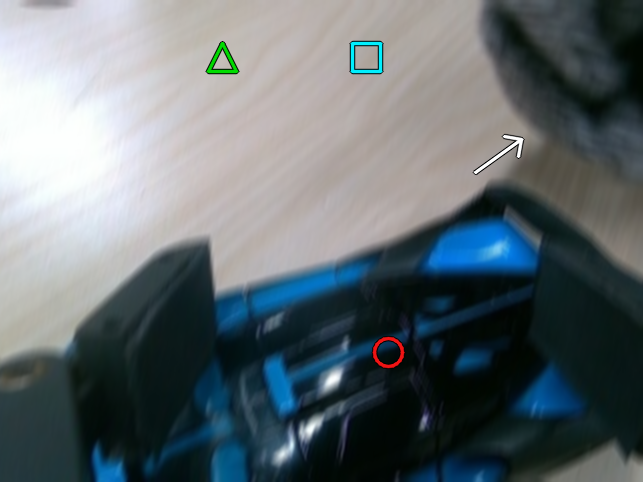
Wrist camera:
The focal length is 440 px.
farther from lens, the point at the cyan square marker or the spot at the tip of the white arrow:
The point at the cyan square marker.
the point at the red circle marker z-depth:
81 mm.
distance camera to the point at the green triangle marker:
225 mm.
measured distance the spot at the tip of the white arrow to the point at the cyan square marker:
92 mm.
